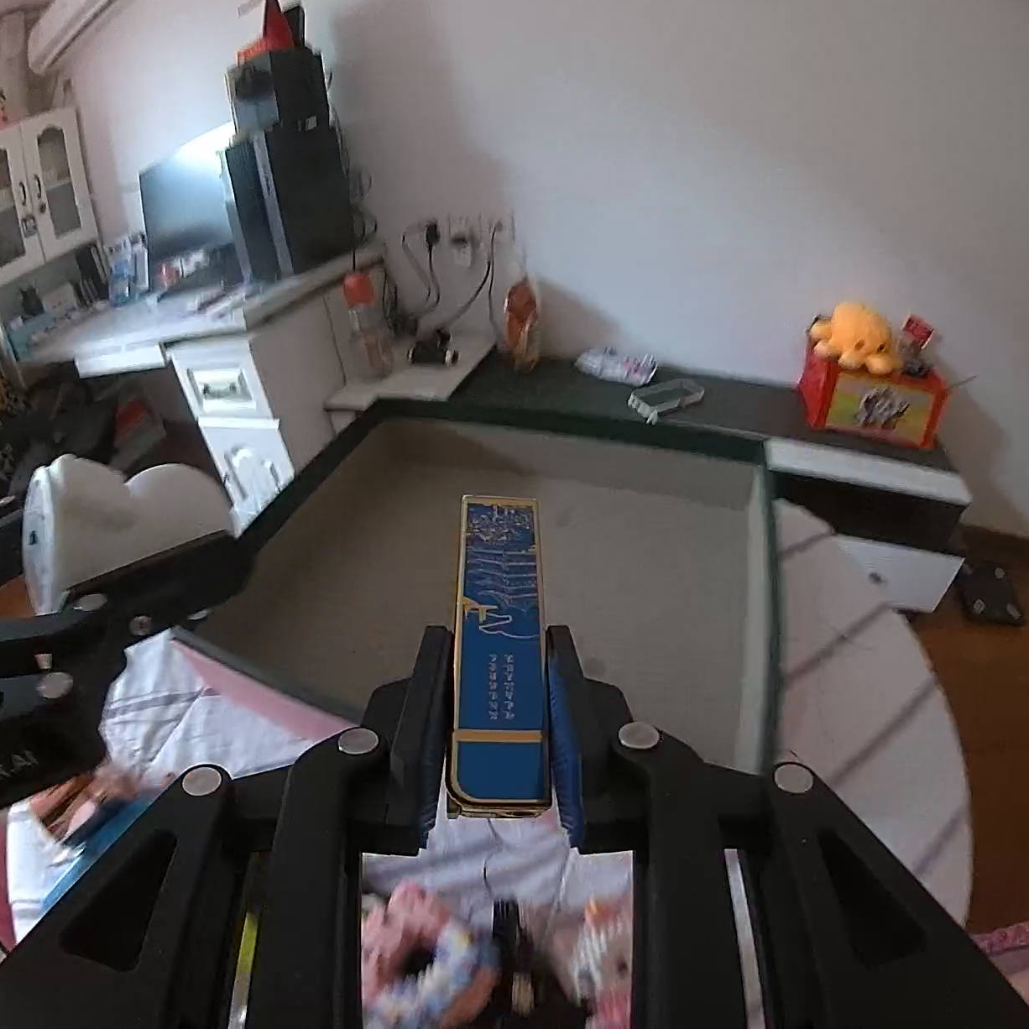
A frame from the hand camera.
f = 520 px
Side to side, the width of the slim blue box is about 0.02 meters.
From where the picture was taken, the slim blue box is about 0.11 meters away.
